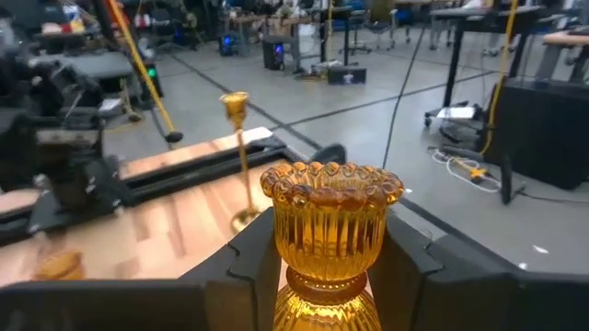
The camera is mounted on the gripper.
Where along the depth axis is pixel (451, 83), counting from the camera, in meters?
About 2.790 meters
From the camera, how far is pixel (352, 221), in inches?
About 3.0 inches
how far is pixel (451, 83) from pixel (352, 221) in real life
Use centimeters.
About 319.6 centimeters
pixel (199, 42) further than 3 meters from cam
Yes
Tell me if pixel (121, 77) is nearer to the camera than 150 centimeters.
Yes
